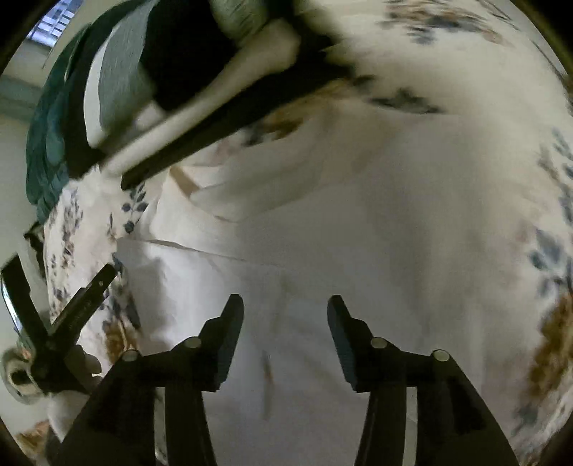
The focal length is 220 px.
> Determine whether pixel <313, 326> is positioned at a distance of less than 200 millimeters from the camera. (yes/no)
Yes
> Judge whether pixel <380, 326> lies more than 200 millimeters away from the camera. (yes/no)
No
> What's the camera depth reading for pixel <443, 270>? (in mm) Reply in plain English.
Pixel <443, 270> sits 131 millimeters from the camera.
> Please give distance of pixel <380, 326> from pixel <424, 120>. (in mm) Reply in plain English.
The direct distance between pixel <380, 326> and pixel <424, 120> works out to 166 millimeters.
> What depth does the camera see pixel <181, 323> at? (in mm) Reply in plain English.
The distance between the lens and pixel <181, 323> is 183 millimeters.
> What depth does the camera see pixel <196, 306> at? (in mm) Reply in plain English.
Pixel <196, 306> sits 179 millimeters from the camera.
